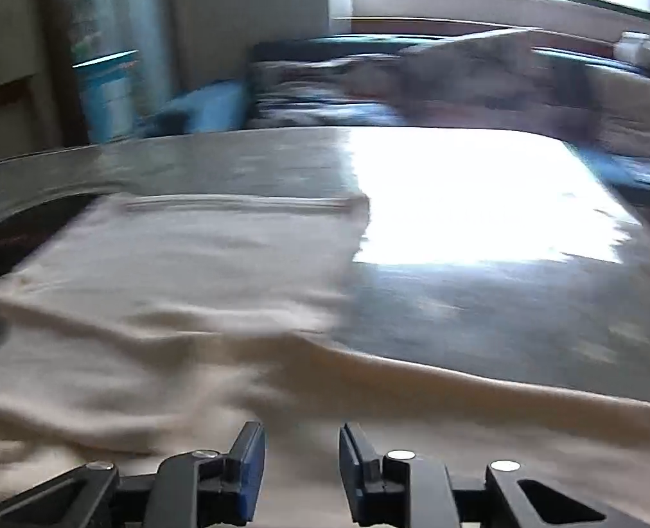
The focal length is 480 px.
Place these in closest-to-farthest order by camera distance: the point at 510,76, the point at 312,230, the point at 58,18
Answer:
the point at 312,230 → the point at 510,76 → the point at 58,18

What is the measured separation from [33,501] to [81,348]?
0.678 feet

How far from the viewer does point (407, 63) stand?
1.873m

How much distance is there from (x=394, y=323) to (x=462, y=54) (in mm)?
1848

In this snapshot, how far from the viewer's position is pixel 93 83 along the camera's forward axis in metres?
2.767

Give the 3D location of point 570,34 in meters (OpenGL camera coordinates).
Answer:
(1.429, 1.376, -2.287)

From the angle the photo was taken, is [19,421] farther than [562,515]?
Yes

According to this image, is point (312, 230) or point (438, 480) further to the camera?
point (312, 230)

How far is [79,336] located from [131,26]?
171.80 inches

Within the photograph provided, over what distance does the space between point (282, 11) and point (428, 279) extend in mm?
2061

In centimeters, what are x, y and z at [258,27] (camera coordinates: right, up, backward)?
(-29.4, 111.4, -202.9)

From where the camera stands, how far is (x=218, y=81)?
7.082 feet

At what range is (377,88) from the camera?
1895 mm

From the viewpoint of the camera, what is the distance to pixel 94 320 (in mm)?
273

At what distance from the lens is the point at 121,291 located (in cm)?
31.2

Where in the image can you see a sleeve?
(524, 406)

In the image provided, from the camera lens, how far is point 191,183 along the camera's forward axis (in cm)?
50.1

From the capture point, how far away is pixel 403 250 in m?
0.347
